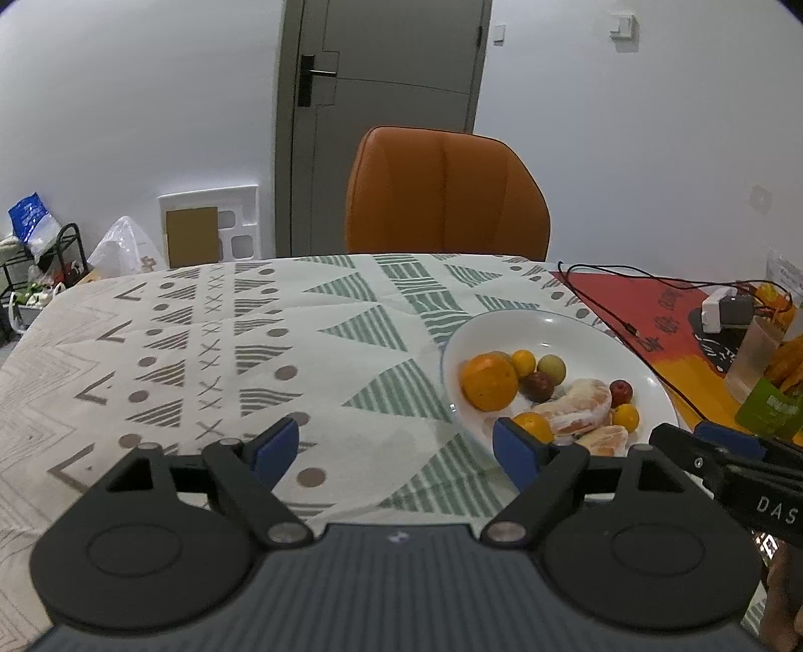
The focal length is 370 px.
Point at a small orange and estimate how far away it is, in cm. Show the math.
Position in the image: (489, 383)
Edges: (481, 354), (496, 411)
Size in the image = √((496 - 481)² + (411 - 354)²) = 59 px
Real size ≈ 4.3 cm
Distance from the camera = focal length × real size / size in the image = 370 × 4.3 / 59 = 27.0 cm
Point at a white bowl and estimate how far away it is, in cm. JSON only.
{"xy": [592, 354], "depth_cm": 31.7}
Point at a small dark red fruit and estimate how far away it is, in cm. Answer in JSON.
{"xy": [620, 388], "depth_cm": 27.8}
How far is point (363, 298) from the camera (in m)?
0.388
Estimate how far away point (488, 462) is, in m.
0.238
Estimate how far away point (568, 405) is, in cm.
26.4
